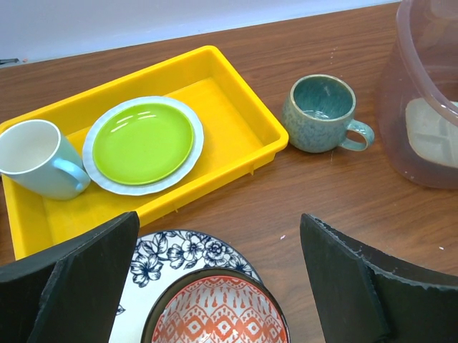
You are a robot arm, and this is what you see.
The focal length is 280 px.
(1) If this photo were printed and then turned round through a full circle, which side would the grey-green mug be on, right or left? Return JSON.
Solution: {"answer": "right"}
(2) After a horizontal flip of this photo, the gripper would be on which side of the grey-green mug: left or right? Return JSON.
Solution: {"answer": "right"}
